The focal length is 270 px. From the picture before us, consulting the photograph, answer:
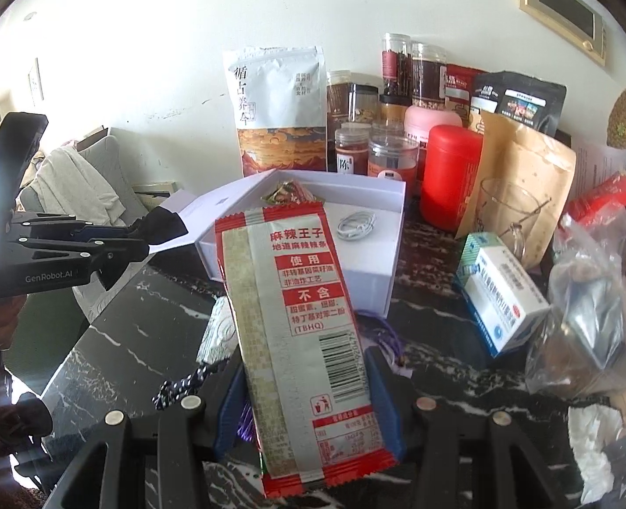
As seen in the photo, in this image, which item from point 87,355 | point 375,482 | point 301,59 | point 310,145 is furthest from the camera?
point 310,145

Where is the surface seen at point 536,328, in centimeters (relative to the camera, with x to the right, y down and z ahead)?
(22.4, 6.7, 19.3)

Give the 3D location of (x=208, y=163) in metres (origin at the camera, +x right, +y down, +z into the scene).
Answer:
(-0.335, -0.302, 0.796)

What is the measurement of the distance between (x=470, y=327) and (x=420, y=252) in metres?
0.133

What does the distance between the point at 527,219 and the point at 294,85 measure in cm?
38.4

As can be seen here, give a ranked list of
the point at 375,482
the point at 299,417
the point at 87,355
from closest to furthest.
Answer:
the point at 299,417, the point at 375,482, the point at 87,355

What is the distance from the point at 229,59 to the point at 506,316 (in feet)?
1.841

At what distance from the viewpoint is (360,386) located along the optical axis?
0.100m

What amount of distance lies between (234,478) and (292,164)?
17.83 inches

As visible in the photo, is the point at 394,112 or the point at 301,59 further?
the point at 394,112

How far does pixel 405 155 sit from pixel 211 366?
15.23 inches

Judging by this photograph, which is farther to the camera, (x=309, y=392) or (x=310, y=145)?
(x=310, y=145)

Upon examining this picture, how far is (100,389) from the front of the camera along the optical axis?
20.5cm

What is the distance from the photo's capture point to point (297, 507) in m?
0.134

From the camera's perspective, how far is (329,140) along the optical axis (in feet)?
1.508

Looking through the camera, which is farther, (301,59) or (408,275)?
(301,59)

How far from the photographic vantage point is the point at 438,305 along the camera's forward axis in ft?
0.920

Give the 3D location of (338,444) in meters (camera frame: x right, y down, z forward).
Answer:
(0.011, 0.075, 0.088)

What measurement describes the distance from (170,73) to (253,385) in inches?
36.47

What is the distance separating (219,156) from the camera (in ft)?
2.517

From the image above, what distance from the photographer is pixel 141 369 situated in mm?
231

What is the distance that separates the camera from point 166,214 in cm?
20.8

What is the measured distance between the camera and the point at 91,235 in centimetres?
16.6
